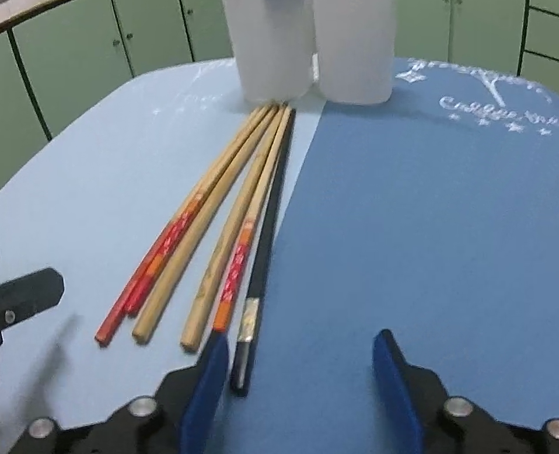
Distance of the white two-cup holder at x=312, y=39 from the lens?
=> Close to 28.4cm.
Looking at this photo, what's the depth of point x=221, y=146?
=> The depth is 26.7cm.
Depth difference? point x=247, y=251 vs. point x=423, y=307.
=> 3.6cm.
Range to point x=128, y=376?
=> 13.2cm.
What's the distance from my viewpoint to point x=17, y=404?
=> Close to 12.2cm.
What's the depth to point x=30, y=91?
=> Depth: 111.4cm.
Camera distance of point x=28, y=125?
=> The depth is 115.7cm.
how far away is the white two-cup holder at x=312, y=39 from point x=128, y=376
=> The distance is about 28.7cm.
